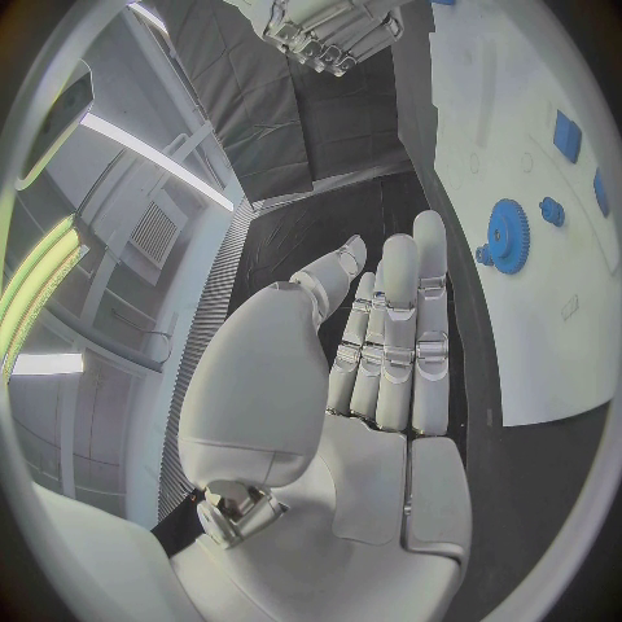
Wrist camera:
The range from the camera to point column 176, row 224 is 170.3 cm.
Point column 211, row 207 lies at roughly 202.4 cm from the camera.
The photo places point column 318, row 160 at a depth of 110.2 cm.
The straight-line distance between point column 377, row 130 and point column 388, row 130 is 6.9 cm.
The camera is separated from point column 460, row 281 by 25.3 cm.
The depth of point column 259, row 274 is 122.7 cm.
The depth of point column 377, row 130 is 86.8 cm.
